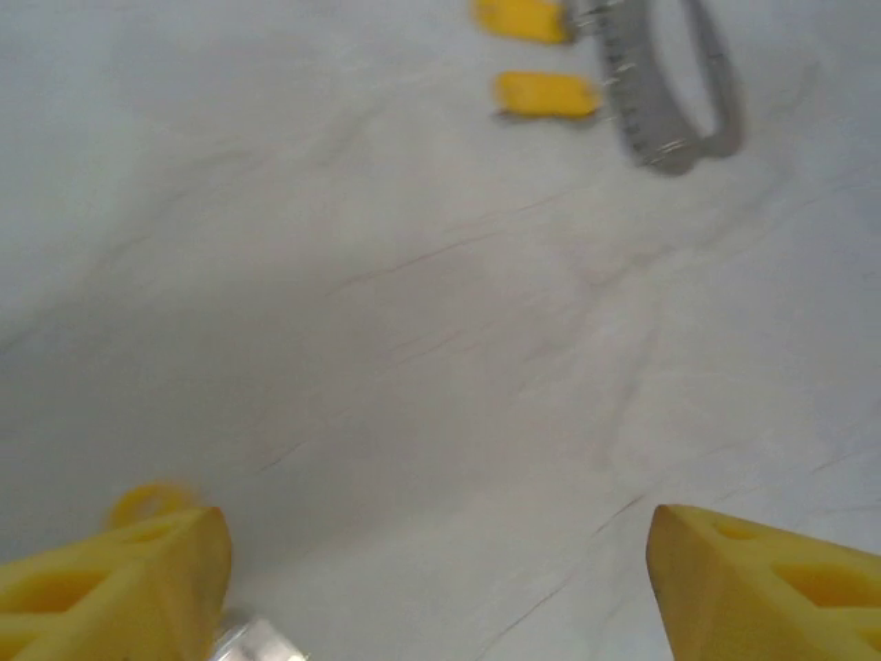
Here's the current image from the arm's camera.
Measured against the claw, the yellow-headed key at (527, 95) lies right.
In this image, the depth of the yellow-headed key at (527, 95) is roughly 22.9 centimeters.
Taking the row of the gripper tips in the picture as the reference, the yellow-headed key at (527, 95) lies above it.
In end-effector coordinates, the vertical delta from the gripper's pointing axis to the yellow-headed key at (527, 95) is 6.2 centimeters up.
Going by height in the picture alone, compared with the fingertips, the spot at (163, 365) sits higher.
